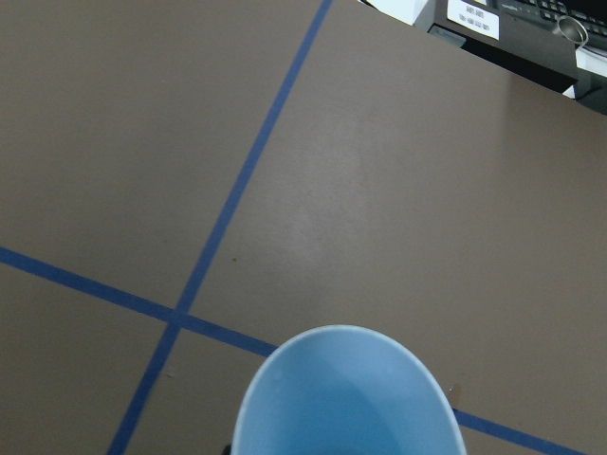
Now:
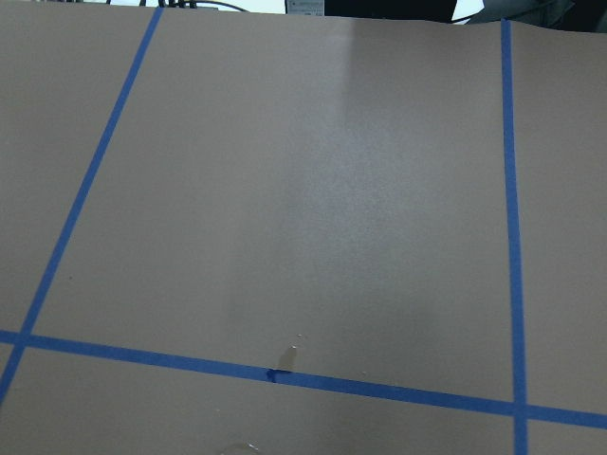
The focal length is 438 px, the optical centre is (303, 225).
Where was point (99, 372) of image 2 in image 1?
hidden
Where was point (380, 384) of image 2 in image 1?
[534, 436]
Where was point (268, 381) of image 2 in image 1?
hidden
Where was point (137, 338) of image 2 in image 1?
hidden
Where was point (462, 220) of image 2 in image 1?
out of view
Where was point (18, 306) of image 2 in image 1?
[174, 278]
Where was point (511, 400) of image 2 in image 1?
out of view
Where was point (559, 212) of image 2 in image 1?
out of view
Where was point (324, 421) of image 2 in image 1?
out of view
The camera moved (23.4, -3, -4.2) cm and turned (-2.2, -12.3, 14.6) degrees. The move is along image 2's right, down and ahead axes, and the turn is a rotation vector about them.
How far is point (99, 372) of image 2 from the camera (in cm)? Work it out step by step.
Match in image 1: hidden, so can't triangulate
Depth by eye: about 35.9 cm
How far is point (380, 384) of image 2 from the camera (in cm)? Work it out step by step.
Match in image 1: (534, 436)
Lens distortion: small
Without the rotation = (534, 436) rotated by (2.2, 12.3, -14.6) degrees = (720, 362)
Parallax in x = 720 - 380 = 340 px
Pixels from centre = 720 - 303 = 417 px
Depth = (focal length * move right - pixels from centre * move ahead) / parallax = (438 * 23.4 - 417 * (-4.2)) / 340 = (10249.2 - (-1751.4)) / 340 = 12000.6 / 340 = 35.3 cm
